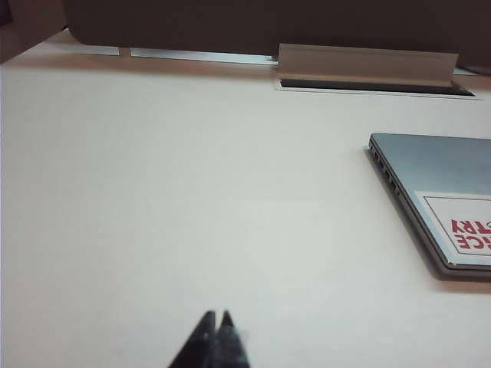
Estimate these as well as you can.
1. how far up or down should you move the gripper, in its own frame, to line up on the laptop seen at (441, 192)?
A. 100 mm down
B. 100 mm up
A. 100 mm down
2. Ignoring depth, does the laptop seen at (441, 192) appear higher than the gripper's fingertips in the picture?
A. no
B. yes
B. yes
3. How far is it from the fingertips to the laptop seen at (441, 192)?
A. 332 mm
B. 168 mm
A. 332 mm
